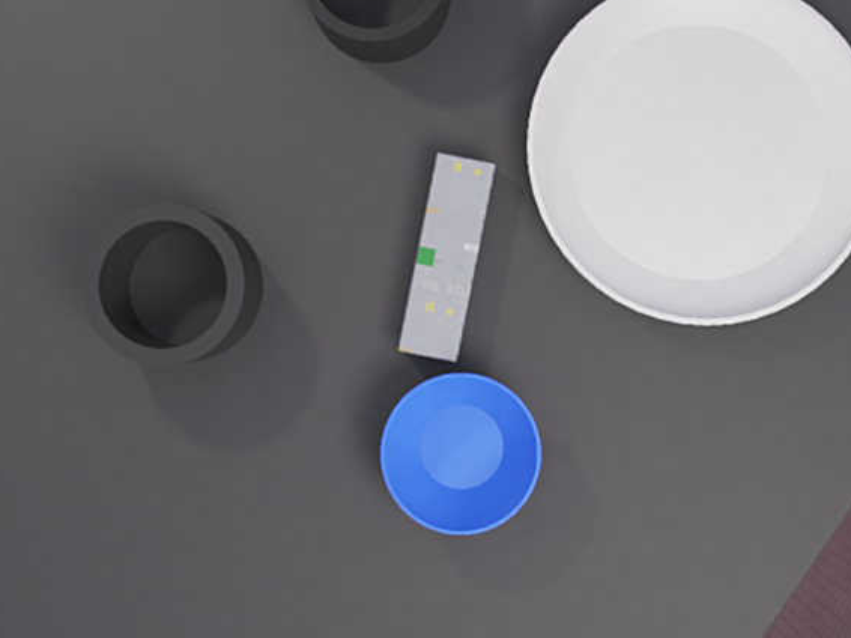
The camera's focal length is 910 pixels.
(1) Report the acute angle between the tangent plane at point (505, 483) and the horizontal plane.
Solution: 52°
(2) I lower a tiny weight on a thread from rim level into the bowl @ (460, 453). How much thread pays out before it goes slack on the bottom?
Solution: 0.03 m
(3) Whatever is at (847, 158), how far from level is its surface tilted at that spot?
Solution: 28°
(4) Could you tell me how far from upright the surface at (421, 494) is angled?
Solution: 37°
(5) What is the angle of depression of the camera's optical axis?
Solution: 87°
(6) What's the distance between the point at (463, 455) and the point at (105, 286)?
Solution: 0.24 m
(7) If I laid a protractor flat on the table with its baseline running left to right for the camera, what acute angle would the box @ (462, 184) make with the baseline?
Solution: 79°
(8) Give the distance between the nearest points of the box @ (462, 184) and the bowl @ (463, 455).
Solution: 0.01 m
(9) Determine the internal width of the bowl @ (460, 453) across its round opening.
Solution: 0.09 m
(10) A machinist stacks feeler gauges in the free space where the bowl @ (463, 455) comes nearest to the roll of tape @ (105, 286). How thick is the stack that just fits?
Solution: 0.11 m
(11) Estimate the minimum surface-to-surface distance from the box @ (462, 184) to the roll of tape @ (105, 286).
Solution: 0.09 m
